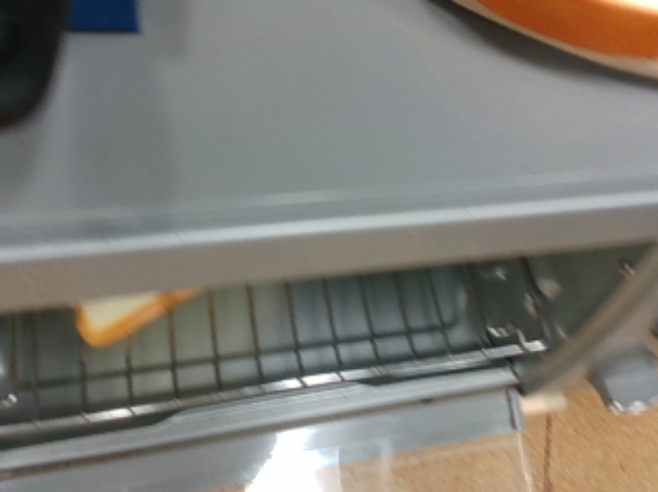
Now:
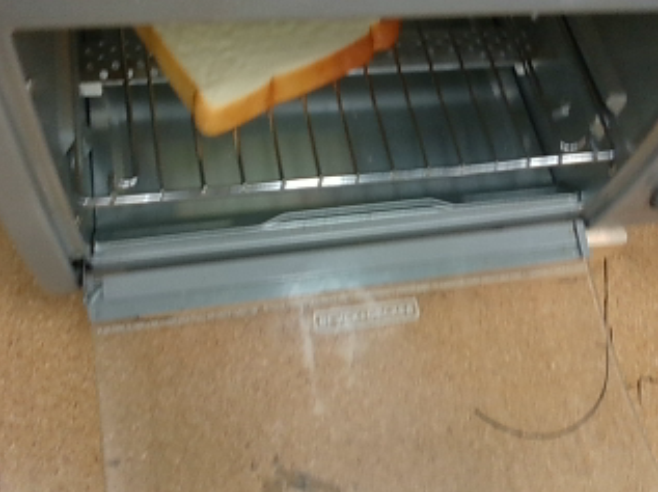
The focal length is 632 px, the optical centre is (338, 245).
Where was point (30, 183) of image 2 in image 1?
out of view
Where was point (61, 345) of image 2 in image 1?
out of view
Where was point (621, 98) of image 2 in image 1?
[554, 284]
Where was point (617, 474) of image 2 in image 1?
out of view
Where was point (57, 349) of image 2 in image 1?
out of view
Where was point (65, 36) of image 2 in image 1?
out of view
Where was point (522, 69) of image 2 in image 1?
hidden
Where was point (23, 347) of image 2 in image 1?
out of view
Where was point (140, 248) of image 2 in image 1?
[23, 454]
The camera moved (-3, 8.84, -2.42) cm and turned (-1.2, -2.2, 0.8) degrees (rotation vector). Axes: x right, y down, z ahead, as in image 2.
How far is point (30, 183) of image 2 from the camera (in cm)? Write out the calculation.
In image 1: out of view, so can't triangulate
Estimated depth ~ 24.2 cm
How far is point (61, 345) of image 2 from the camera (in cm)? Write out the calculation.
In image 1: out of view, so can't triangulate
Estimated depth ~ 37.5 cm
